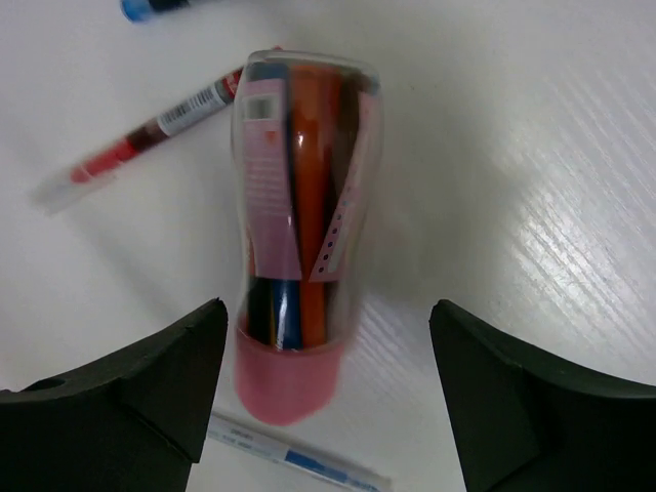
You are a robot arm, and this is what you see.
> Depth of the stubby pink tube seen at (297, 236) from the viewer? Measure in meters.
Estimated at 0.121 meters.
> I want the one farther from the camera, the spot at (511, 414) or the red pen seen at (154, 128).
That would be the red pen seen at (154, 128).
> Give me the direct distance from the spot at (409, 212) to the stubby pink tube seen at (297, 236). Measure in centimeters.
Straight line: 5.5 centimeters.
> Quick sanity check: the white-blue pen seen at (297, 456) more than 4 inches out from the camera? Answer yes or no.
Yes
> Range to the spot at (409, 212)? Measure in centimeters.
The camera is 15.7 centimeters from the spot at (409, 212).
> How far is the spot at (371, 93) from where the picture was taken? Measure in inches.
I'd estimate 4.9 inches.
